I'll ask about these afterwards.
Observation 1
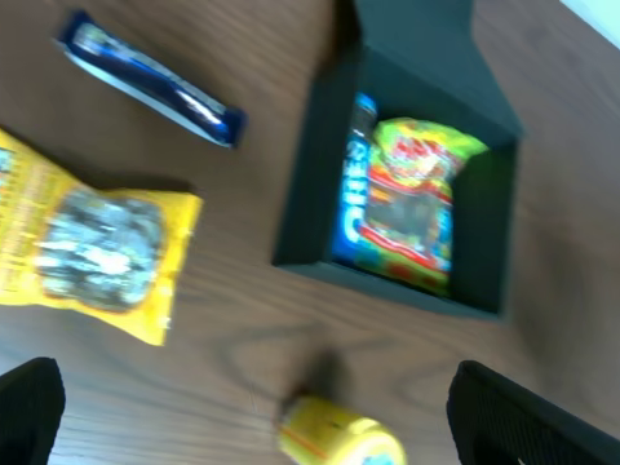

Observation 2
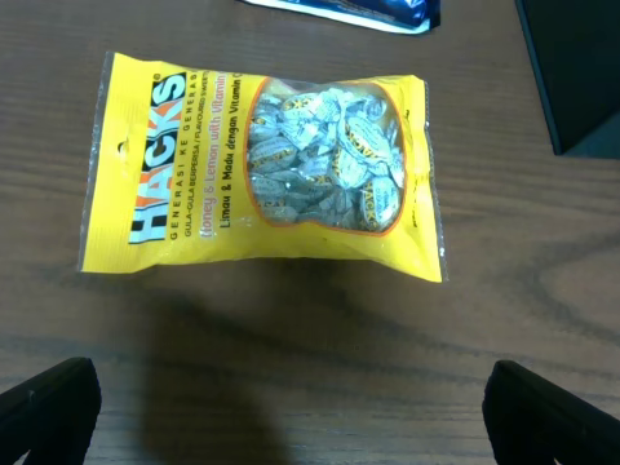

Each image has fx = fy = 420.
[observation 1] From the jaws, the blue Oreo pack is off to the left as seen in the photo.
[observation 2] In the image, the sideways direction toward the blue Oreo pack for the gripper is right.
